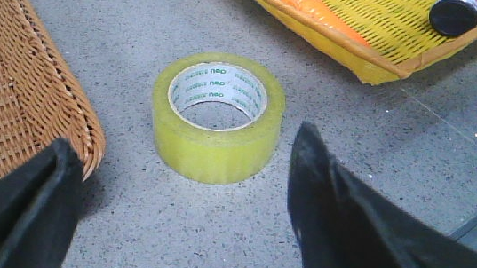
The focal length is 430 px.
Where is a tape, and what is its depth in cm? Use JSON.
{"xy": [208, 155], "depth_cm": 32.9}
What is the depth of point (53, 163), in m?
0.097
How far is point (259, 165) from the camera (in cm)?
35.4
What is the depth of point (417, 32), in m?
0.497
